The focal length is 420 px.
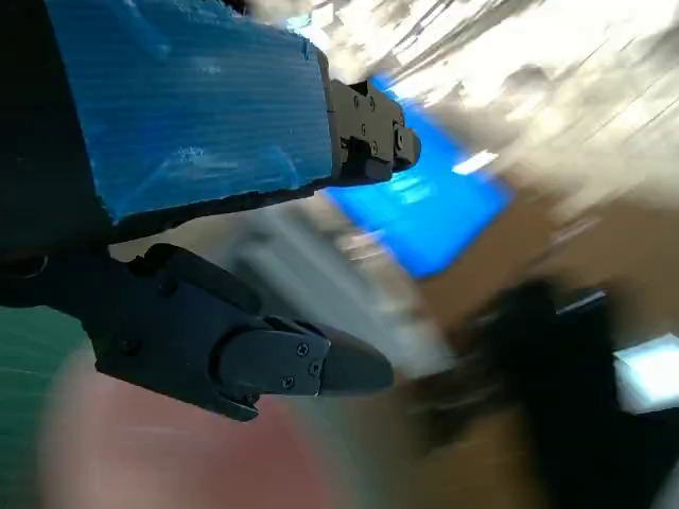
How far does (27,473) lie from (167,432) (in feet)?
0.329

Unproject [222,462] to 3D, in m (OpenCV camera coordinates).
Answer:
(-0.095, 0.169, 0.340)

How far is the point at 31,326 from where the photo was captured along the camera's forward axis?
0.307 metres

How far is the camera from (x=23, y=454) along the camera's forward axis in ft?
0.783

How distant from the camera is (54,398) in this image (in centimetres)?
27.8

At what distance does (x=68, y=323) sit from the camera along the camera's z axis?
13.20 inches

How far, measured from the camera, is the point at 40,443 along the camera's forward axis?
0.250m

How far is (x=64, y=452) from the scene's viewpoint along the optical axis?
0.257 meters

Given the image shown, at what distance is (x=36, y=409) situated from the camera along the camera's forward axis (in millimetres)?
263

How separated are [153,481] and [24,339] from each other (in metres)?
0.136

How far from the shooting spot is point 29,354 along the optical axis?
0.943ft

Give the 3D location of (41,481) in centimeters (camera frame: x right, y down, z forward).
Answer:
(-16.9, 12.8, 23.5)

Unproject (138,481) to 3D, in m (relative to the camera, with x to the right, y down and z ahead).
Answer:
(-0.133, 0.150, 0.275)

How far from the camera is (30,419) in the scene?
256mm
